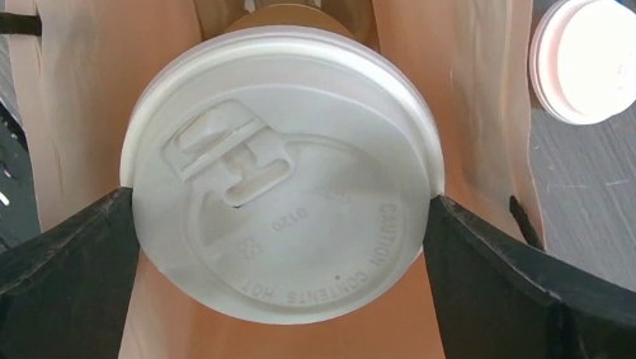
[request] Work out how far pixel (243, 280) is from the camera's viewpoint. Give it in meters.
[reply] 0.154 m.
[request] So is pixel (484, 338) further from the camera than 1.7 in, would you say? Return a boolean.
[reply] True
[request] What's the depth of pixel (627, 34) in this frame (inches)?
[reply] 14.7 in.
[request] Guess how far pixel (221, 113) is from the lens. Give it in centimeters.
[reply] 13.1 cm.
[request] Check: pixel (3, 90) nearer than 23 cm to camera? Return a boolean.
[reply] False
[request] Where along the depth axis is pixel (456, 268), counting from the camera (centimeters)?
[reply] 12.2 cm.
